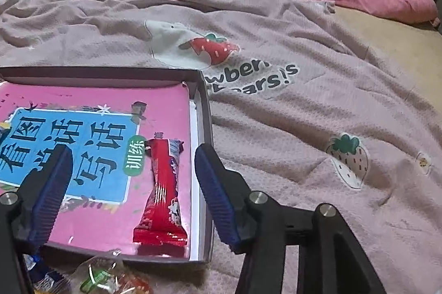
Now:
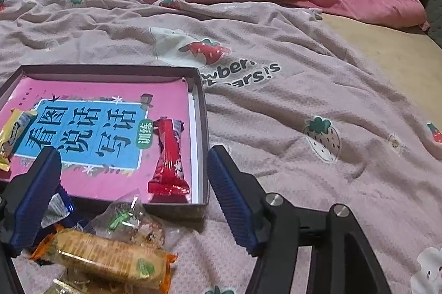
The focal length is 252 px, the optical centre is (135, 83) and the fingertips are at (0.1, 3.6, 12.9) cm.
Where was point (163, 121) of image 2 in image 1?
[156, 142]
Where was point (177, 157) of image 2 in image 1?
[173, 194]
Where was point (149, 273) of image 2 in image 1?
out of view
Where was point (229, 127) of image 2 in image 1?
[239, 146]
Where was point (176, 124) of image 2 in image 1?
[173, 146]
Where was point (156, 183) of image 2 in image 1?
[144, 230]
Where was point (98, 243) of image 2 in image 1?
out of view
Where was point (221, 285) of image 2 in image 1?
out of view
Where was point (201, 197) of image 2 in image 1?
[202, 251]
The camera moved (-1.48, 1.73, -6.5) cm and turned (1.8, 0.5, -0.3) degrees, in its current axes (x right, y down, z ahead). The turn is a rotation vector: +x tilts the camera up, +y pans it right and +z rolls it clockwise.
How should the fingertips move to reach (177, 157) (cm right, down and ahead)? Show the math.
In image 1: (173, 194)
Lens distortion: too large to triangulate
Depth by eye ≈ 23.7 cm
Right of the camera ≈ 4.2 cm
Down from the camera ≈ 7.3 cm
From the fingertips = (right, down, depth) - fingertips = (4.2, 7.3, 23.7) - (0.1, 3.6, 12.9) = (4.1, 3.7, 10.8) cm
Would the fingertips close on that exact spot? no
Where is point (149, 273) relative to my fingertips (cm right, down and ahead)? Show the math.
In image 1: out of view, so can't triangulate
Depth by eye ≈ 13.0 cm
Right of the camera ≈ 1.0 cm
Down from the camera ≈ 12.5 cm
From the fingertips = (right, down, depth) - fingertips = (1.0, 12.5, 13.0) - (0.1, 3.6, 12.9) = (0.9, 8.9, 0.1) cm
Would the fingertips close on that exact spot? no
